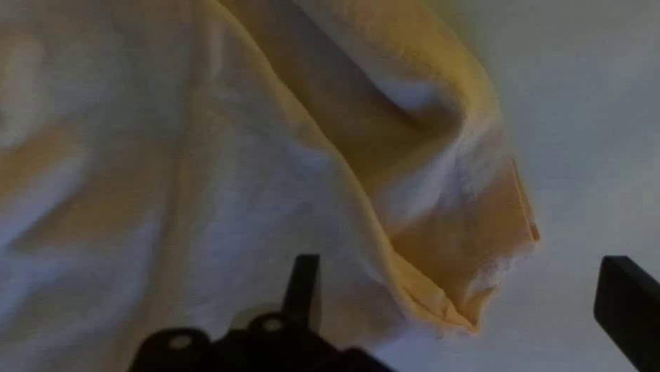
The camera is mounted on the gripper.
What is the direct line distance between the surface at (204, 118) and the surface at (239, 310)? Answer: The distance is about 7.5 centimetres.
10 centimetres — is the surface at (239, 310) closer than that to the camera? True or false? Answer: False
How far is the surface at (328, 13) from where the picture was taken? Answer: Estimated at 17.4 centimetres.
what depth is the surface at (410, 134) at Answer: Its depth is about 18.7 centimetres.
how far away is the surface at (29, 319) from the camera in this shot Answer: I'd say 20.7 centimetres.
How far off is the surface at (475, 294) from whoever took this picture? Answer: It's roughly 19.7 centimetres from the lens.
